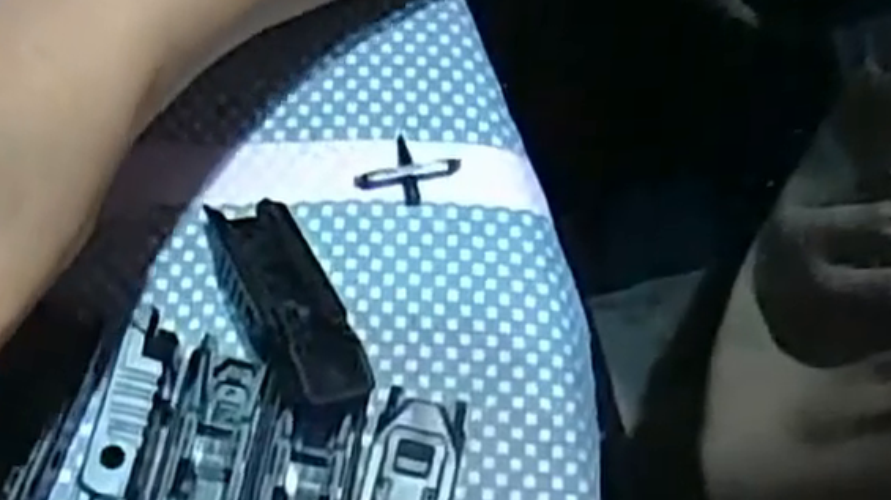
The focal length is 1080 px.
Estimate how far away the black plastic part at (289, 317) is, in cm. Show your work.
Opposite edges: (241, 216), (334, 407)
Actual span ≈ 5.4 cm
Span in pixels = sqrt((334 - 241)^2 + (407 - 216)^2) = 212 px
Distance from the camera = focal length * actual span / span in pixels = 1080 * 5.4 / 212 = 27.5 cm
